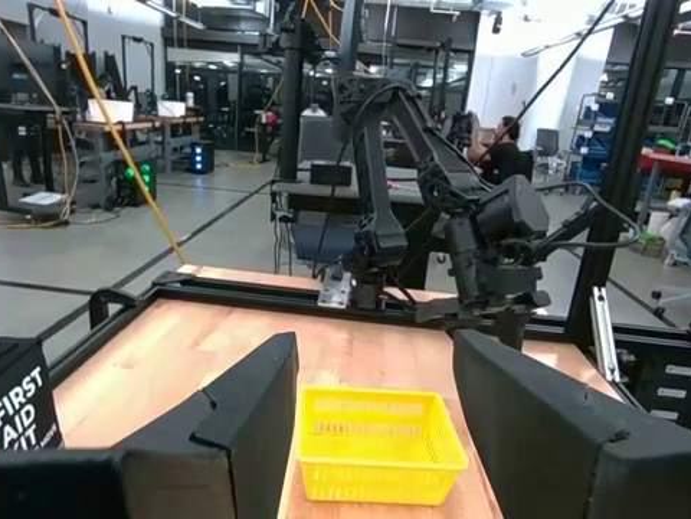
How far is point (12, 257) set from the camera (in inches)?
119.37

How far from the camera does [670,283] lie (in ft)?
12.000

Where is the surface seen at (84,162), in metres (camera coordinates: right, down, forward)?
(-2.497, -0.928, 4.370)

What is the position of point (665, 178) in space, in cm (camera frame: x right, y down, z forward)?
(317.2, -80.6, 467.2)

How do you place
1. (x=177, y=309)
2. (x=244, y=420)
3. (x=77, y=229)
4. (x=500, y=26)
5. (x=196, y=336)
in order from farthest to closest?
(x=500, y=26) > (x=77, y=229) > (x=177, y=309) > (x=196, y=336) > (x=244, y=420)

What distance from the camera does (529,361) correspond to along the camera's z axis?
87mm

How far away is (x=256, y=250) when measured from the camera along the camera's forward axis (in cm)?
347.0

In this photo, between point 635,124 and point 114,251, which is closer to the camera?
point 635,124

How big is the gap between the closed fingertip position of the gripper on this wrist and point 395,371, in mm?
570

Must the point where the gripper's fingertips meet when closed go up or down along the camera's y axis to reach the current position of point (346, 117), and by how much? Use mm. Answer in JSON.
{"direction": "up", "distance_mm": 255}

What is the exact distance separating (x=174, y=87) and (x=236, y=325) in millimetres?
5454

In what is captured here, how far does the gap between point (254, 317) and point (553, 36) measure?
5178 mm

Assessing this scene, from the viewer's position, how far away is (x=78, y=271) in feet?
9.618

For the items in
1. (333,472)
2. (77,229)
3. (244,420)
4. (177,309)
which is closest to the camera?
(244,420)

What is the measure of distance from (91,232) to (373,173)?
3.612 m

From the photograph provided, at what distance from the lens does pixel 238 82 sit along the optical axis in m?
5.483

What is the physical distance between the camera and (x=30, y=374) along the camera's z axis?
14.72 inches

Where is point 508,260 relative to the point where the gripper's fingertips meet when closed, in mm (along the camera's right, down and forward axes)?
(197, -19, 479)

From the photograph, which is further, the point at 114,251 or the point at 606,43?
the point at 606,43

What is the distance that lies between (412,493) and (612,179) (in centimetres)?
57.1

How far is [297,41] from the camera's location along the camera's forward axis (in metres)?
1.111

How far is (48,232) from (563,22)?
5.161 m

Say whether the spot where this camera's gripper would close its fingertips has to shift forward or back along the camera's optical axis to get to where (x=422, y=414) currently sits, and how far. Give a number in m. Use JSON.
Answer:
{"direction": "forward", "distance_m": 0.397}

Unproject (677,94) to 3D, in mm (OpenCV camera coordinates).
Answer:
(3517, -1748, 5006)

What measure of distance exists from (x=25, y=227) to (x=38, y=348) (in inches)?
158.98

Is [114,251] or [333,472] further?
[114,251]

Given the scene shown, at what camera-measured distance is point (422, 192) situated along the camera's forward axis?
65.6 cm
